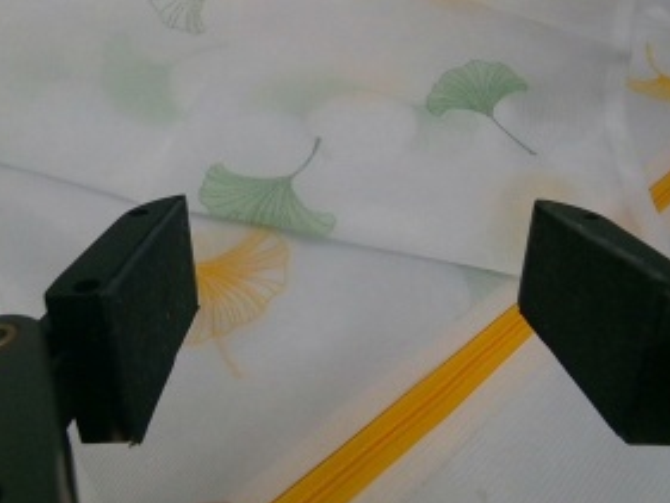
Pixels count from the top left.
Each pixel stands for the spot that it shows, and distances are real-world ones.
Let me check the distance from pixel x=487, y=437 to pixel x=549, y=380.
1.2 inches
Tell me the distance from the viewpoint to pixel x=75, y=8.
9.2 inches
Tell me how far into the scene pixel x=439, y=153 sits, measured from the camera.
9.0 inches
